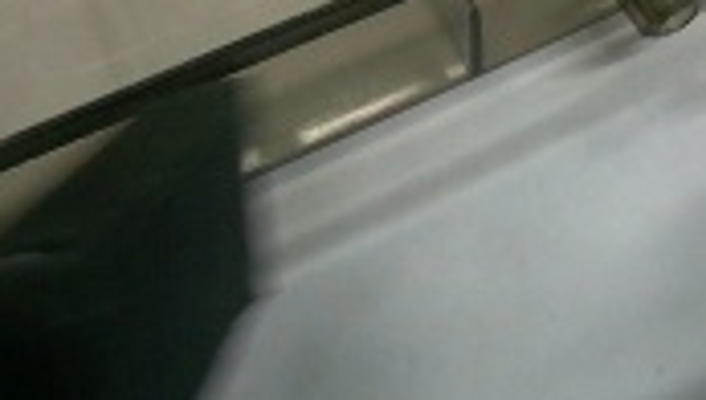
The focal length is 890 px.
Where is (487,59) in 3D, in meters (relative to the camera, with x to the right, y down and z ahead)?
(0.019, -0.020, 0.122)

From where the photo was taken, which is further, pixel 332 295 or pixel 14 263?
pixel 332 295

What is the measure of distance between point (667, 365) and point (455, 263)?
3.0 cm

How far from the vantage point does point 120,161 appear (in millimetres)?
78

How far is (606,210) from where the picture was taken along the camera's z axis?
0.116m

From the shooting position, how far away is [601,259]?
11.4 cm

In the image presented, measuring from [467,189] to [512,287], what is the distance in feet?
0.048

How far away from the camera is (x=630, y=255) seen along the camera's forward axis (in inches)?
4.48

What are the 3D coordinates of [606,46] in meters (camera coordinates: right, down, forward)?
(0.037, -0.022, 0.124)

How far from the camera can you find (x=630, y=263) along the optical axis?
0.373 feet

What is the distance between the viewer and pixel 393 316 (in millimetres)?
117

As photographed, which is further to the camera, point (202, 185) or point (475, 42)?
point (475, 42)

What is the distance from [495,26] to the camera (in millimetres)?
112

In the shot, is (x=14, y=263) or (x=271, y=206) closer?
(x=14, y=263)

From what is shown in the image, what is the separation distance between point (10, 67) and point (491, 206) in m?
0.072

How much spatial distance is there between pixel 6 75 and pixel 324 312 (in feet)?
0.193

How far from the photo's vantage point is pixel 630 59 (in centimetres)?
12.3

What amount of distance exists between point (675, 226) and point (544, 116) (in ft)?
0.078

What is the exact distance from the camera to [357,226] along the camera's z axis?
12.1cm

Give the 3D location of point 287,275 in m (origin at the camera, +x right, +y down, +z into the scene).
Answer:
(-0.008, 0.010, 0.121)
